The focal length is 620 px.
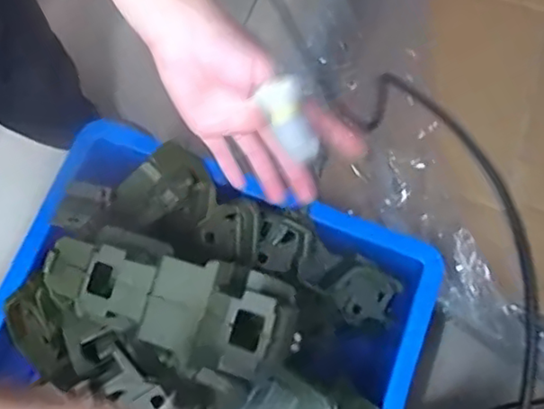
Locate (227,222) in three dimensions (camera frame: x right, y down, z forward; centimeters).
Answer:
(-4.0, 1.7, 56.2)

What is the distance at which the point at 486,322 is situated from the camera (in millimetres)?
753

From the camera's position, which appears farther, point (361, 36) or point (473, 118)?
point (361, 36)

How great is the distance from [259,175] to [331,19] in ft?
2.10

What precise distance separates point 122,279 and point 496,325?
485 mm

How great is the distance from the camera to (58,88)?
0.84 metres

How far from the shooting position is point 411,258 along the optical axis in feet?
2.03

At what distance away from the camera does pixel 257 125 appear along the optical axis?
1.393 feet

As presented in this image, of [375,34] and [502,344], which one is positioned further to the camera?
[375,34]

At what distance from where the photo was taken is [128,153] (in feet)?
2.15

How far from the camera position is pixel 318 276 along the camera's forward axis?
60.9 cm

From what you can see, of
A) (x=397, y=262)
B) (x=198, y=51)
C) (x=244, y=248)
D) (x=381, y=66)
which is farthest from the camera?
(x=381, y=66)

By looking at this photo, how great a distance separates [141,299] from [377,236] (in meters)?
0.27

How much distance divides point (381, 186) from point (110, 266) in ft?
1.51

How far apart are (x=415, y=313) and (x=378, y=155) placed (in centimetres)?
27.9

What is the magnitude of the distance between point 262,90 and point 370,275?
30.3cm

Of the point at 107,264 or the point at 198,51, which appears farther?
the point at 107,264

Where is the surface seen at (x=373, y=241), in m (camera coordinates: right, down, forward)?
(0.101, 0.037, 0.626)

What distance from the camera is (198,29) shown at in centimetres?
37.5

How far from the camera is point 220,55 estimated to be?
378mm

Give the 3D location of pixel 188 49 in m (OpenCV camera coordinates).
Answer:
(-0.051, -0.095, 0.380)

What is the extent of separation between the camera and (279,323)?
16.68 inches

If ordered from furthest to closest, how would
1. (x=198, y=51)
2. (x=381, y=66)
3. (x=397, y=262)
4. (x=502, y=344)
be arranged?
(x=381, y=66) > (x=502, y=344) > (x=397, y=262) > (x=198, y=51)
